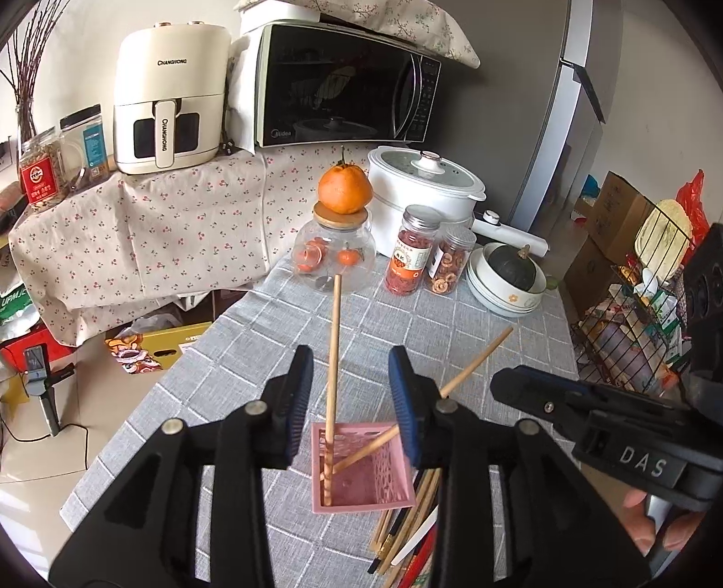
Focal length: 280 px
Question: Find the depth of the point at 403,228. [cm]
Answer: About 41.0 centimeters.

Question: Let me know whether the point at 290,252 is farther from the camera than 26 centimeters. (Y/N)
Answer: Y.

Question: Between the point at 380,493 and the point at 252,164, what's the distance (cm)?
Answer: About 56.7 centimeters.

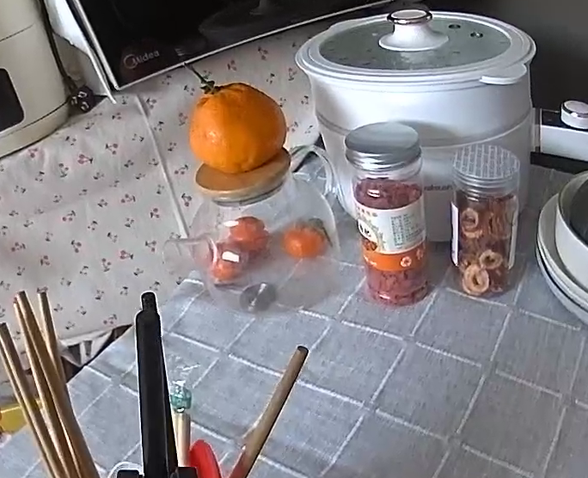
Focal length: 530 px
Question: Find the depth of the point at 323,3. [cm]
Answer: About 61.7 centimeters.

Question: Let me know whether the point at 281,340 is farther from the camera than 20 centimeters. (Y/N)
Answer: Y.

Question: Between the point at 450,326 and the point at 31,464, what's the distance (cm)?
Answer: About 37.2 centimeters.

